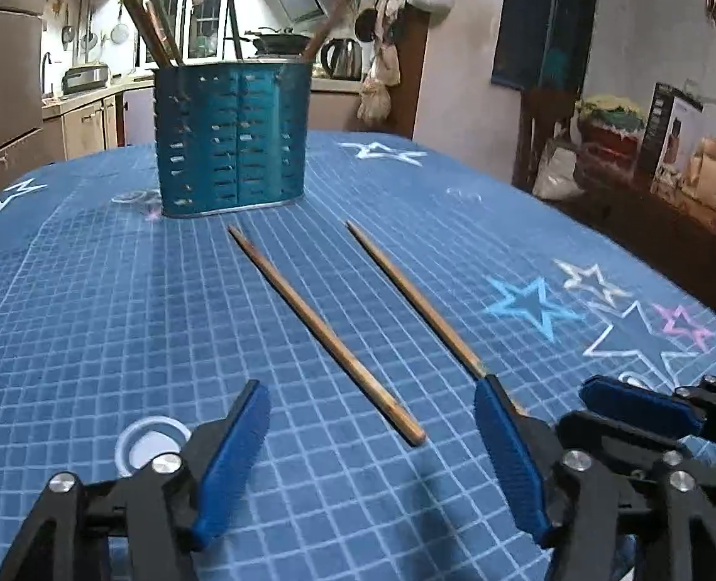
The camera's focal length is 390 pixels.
Quick check: how far is the rounded table @ (56, 355) from the perforated metal utensil holder @ (231, 140)?
Approximately 9.0 inches
Measure how far the point at (206, 575) and the point at (183, 188) are from each other.
Approximately 12.1 inches
Camera distance of the point at (326, 294)?
Approximately 9.4 inches
Work out how far the point at (183, 188) is from the camera's viewpoint.
Approximately 12.4 inches
Let me know the depth of the rounded table @ (56, 355).
Approximately 6.5 inches
How much distance lies between the point at (525, 7) and the point at (326, 294), point to point?
Approximately 74.1 inches
What's the extra depth of the point at (584, 88) beyond the perforated metal utensil holder @ (231, 140)?
Approximately 56.7 inches
